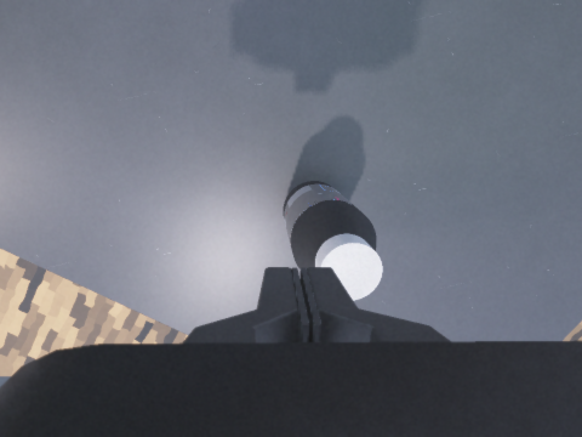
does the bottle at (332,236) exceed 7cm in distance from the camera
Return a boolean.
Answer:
True
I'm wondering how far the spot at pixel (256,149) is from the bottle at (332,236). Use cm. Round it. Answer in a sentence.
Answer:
Measured in 3D, the distance from the bottle at (332,236) to the spot at pixel (256,149) is 11cm.
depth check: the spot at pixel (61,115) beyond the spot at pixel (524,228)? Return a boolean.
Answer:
False
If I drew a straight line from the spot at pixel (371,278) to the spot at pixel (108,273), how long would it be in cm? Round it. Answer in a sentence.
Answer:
From the spot at pixel (371,278) to the spot at pixel (108,273) it is 22cm.
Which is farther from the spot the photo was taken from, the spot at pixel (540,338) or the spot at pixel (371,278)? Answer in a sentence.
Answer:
As for the spot at pixel (540,338) and the spot at pixel (371,278), the farther away is the spot at pixel (540,338).
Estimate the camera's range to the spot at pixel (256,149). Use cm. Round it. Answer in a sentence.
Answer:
From where the picture was taken, the spot at pixel (256,149) is about 24cm away.
